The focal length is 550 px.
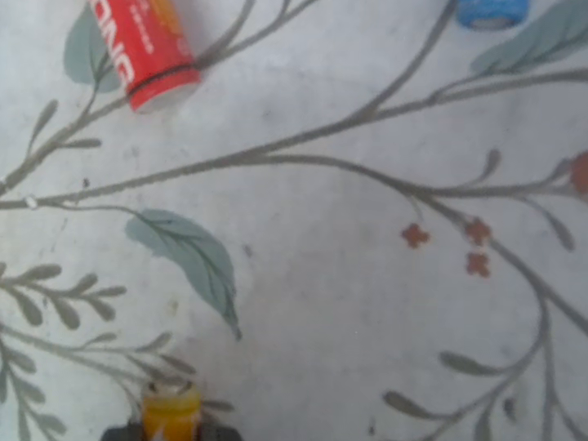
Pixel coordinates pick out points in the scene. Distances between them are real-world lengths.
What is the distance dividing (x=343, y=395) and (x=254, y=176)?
39mm

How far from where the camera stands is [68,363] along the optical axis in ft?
0.333

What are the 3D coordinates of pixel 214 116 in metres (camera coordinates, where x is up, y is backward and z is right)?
(0.018, -0.100, -0.015)

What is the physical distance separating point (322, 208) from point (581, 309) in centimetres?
4.4

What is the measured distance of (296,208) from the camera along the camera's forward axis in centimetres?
10.2

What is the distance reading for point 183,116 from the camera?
10.0 centimetres

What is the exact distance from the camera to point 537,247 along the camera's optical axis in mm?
104

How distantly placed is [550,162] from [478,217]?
0.047 feet

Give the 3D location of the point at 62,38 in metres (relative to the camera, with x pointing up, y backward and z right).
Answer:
(0.033, -0.098, -0.045)

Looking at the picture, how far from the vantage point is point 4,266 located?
10.0cm

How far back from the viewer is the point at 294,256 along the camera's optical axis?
10.2cm

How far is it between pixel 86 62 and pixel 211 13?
0.086ft

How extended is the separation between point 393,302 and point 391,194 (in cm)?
1.7

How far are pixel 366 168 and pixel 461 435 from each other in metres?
0.044

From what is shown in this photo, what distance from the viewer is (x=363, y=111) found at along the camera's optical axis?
0.102 metres

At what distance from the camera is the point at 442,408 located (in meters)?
0.105

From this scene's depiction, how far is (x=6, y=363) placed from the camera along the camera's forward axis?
101 millimetres

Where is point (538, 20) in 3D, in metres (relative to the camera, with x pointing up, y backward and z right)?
(0.033, -0.102, 0.040)
